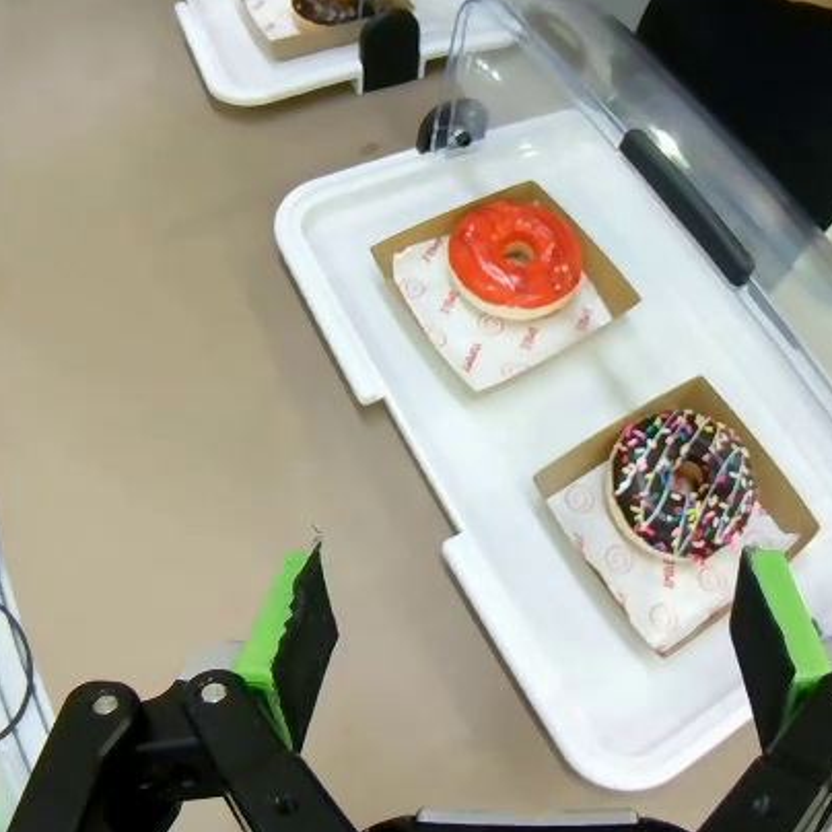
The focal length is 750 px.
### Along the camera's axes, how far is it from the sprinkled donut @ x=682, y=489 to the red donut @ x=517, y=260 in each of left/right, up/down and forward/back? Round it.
0.10m left, 0.14m up, 0.08m forward.

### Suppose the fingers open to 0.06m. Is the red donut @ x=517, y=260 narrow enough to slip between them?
No.

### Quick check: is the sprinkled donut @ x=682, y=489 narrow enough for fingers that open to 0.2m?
Yes.

